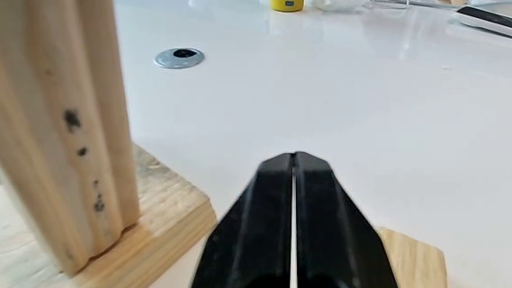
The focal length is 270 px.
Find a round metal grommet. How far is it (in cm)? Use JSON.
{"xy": [180, 58], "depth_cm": 34.4}
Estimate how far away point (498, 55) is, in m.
0.387
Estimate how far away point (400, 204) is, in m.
0.180
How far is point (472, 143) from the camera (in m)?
0.234
